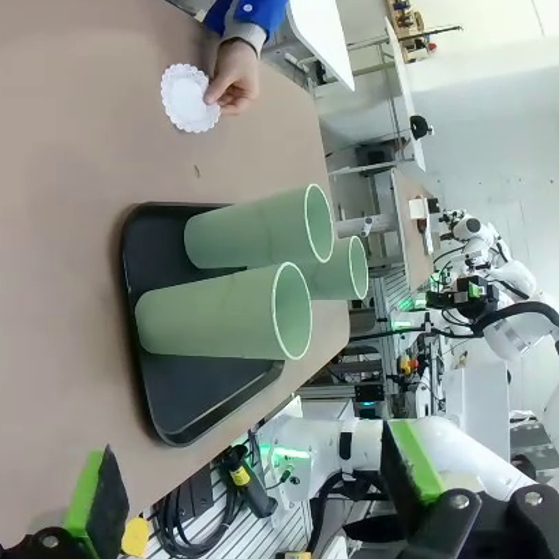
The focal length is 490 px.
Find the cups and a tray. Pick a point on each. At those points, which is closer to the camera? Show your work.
Cups: at (224, 311), depth ~ 41.7 cm
Tray: at (202, 393), depth ~ 56.5 cm
Depths: 41.7 < 56.5
Closer to the camera: cups
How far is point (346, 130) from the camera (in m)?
4.601
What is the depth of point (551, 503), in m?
0.079
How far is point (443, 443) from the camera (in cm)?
83.0
